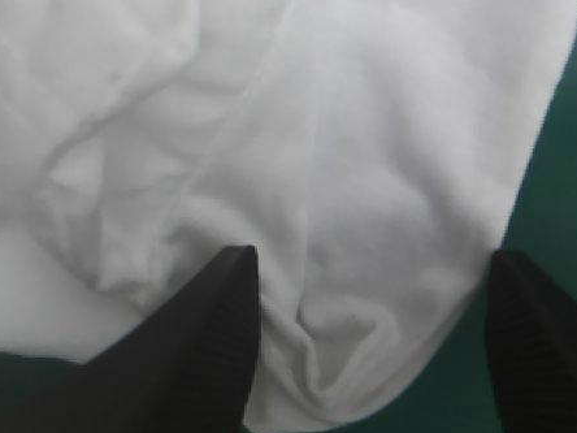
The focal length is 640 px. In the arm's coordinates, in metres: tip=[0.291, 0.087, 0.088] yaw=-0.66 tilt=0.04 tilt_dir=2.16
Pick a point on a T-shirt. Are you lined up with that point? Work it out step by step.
T-shirt: pixel (342, 350)
Where the gripper would land: (374, 274)
Offset right in the picture ≈ -0.007 m
Offset up in the picture ≈ -0.018 m
Picture right, in the arm's axes = (cos(yaw), sin(yaw)) = (cos(-0.66), sin(-0.66)) = (0.790, -0.613)
Picture up, in the arm's axes = (-sin(yaw), cos(yaw)) = (0.613, 0.790)
Move = offset right · picture right + offset up · picture up = -0.007 · (0.790, -0.613) + (-0.018) · (0.613, 0.790) = (-0.017, -0.010) m
Goal = tip + move = (0.291, 0.087) + (-0.017, -0.010) = (0.274, 0.077) m
Distance to move = √((-0.017)² + (-0.010)²) = 0.01972 m
Lined up (within 0.02 m)? 0.01972 < 0.02, so yes
